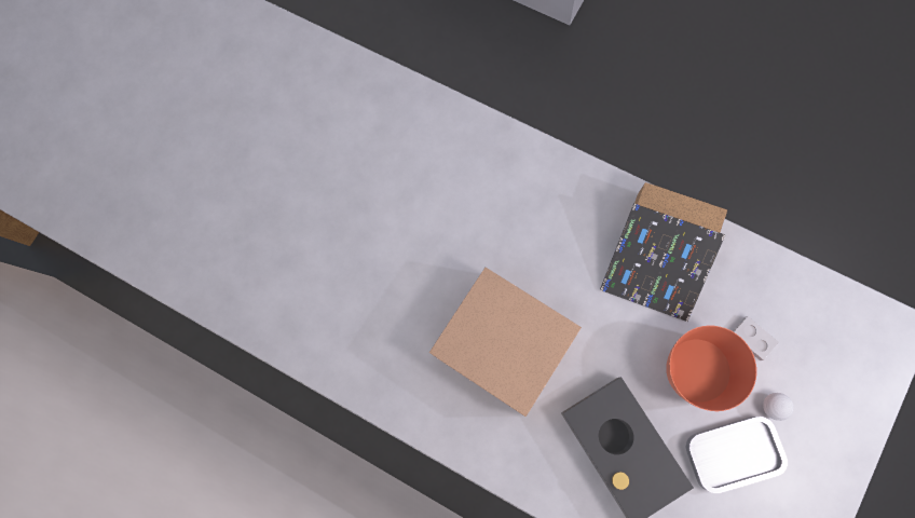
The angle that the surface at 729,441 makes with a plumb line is 90 deg.
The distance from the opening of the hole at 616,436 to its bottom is 40 mm.
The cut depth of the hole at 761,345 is 4 mm.
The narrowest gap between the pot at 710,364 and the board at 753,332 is 25 mm.
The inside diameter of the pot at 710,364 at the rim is 125 mm.
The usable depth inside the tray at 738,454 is 15 mm.
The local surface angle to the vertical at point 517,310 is 90 deg.
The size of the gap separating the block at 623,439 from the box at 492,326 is 46 mm.
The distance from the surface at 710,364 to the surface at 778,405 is 113 mm.
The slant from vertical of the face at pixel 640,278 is 64 deg.
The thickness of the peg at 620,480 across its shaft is 24 mm.
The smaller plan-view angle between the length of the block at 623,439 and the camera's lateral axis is 59 deg.
